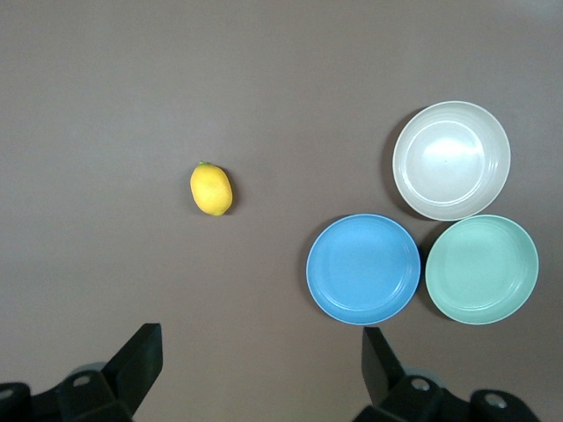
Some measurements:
Check the distance from my fingertips to the lemon @ [209, 185]. Answer in centimetres. -> 40.1
